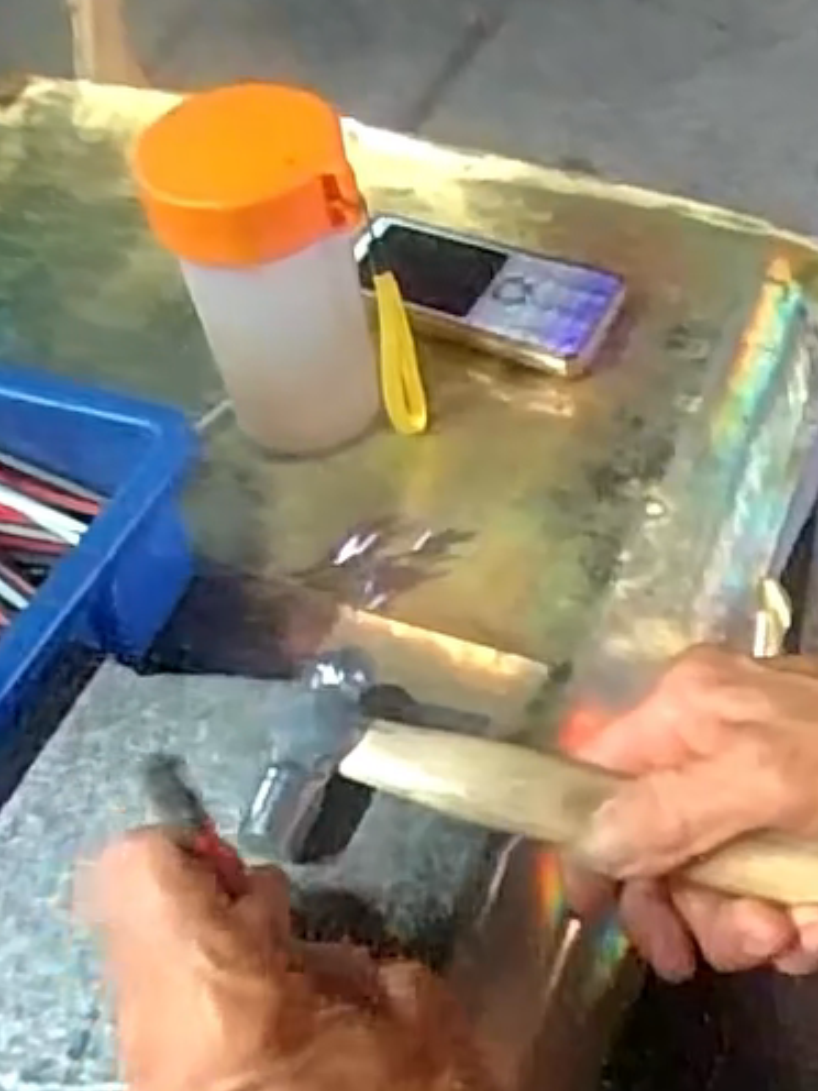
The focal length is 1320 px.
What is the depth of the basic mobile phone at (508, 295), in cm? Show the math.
Edge pixels: (357, 263), (612, 329)
Physical size across the view ≈ 11.2 cm
Size in pixels = √((612 − 357)² + (329 − 263)²) = 263 px
Distance from the camera = focal length × physical size ÷ size in pixels = 1320 × 11.2 ÷ 263 = 56.2 cm
